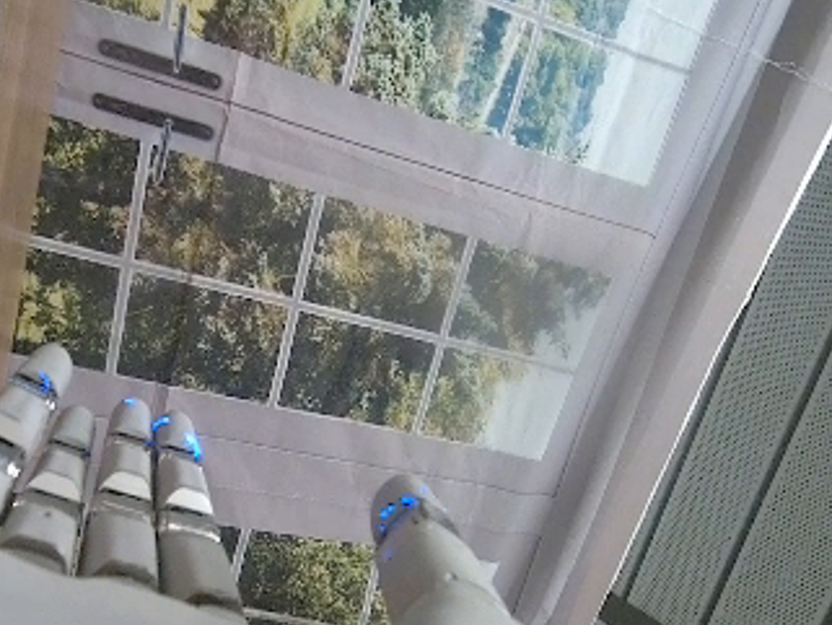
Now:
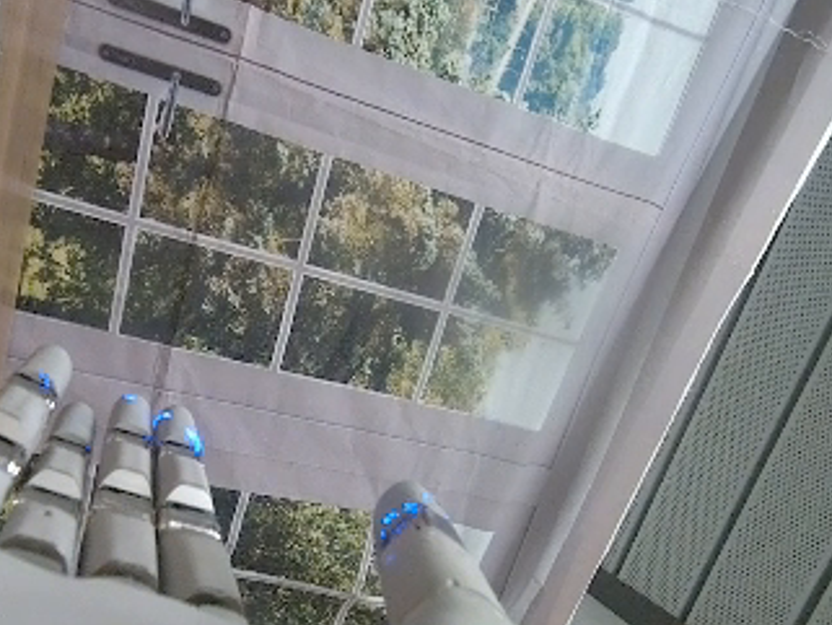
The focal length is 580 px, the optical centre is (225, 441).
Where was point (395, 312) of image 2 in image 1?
[391, 345]
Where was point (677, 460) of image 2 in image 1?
[682, 480]
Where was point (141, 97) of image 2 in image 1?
[133, 143]
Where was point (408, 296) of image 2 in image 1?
[405, 330]
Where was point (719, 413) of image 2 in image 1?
[722, 433]
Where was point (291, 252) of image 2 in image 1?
[286, 289]
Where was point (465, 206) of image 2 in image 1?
[457, 239]
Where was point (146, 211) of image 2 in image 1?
[141, 253]
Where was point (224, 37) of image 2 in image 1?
[214, 84]
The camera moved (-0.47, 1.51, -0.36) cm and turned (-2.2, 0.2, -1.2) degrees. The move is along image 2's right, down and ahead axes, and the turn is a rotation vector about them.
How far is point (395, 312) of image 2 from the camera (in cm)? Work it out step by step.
Match in image 1: (391, 345)
Lens distortion: small, but non-square pixels can throw off triangulation
Depth ~ 72.4 cm
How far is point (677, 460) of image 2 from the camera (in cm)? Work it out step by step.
Match in image 1: (682, 480)
Lens distortion: small
With the camera's turn undone = (682, 480) rotated by (2.2, -0.2, 1.2) degrees = (677, 467)
Disparity in y = 467 - 460 = 7 px, too small to triangulate
Depth ~ 143.9 cm
